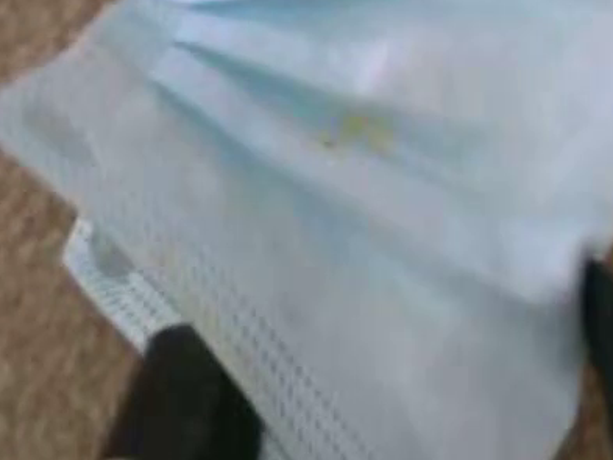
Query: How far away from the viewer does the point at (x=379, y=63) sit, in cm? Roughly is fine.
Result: Its depth is about 13 cm.
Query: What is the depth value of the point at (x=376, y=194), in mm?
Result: Maybe 123 mm.
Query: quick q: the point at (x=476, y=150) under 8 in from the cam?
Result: Yes.
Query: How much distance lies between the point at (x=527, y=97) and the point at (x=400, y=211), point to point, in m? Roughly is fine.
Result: Roughly 0.03 m.
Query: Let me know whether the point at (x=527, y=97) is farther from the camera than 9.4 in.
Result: No.
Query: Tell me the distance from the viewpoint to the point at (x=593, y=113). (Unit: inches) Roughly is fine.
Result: The point at (x=593, y=113) sits about 5 in away.
